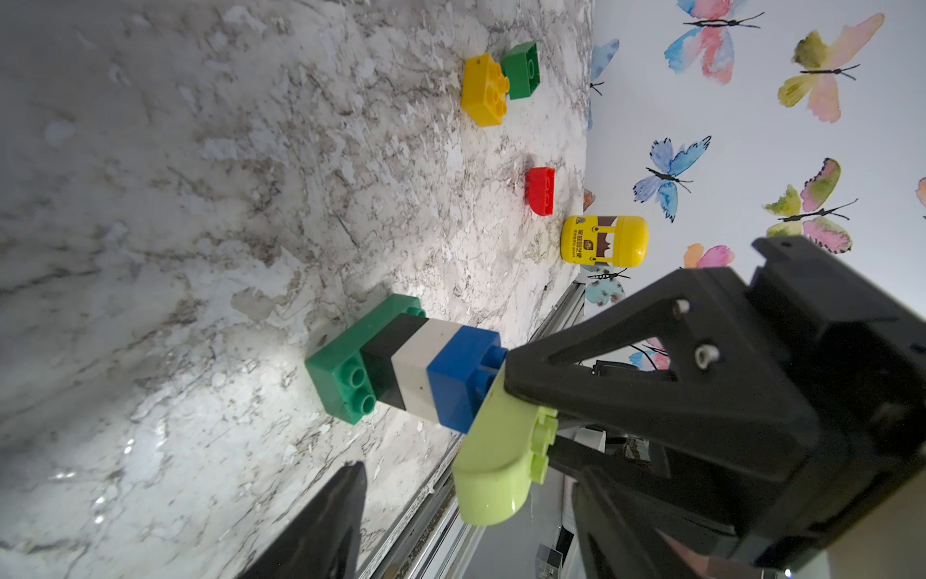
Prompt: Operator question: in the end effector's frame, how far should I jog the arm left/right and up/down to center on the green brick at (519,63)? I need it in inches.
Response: Aligning the claw with the green brick at (519,63) in the gripper's own frame takes 1.7 in to the right and 5.0 in up.

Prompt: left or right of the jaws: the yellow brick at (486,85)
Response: Going by the photo, right.

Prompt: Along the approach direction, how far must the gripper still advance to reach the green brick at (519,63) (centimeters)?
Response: Roughly 25.5 cm.

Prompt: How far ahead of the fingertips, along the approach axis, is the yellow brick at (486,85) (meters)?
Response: Approx. 0.197 m.

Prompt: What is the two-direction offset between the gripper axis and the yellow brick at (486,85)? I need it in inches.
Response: Move 0.5 in to the right and 4.2 in up.

